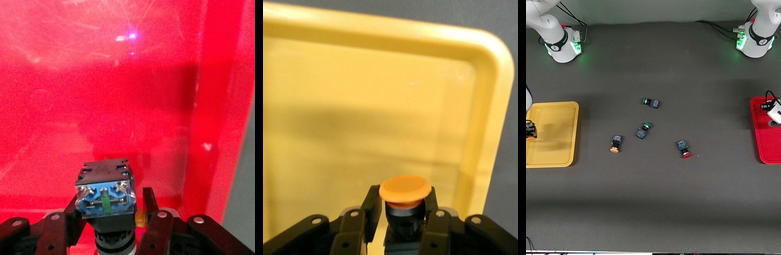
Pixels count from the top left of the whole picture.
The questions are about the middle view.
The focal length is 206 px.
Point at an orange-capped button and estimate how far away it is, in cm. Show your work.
Pixel: (405, 192)
Edges: (378, 190), (431, 190)
Apparent size = 431 - 378 = 53 px
Physical size ≈ 3.6 cm
Depth = focal length × physical size / apparent size = 206 × 3.6 / 53 = 14.0 cm
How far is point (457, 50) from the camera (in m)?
0.185
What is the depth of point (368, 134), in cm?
22.3
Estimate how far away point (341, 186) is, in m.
0.238
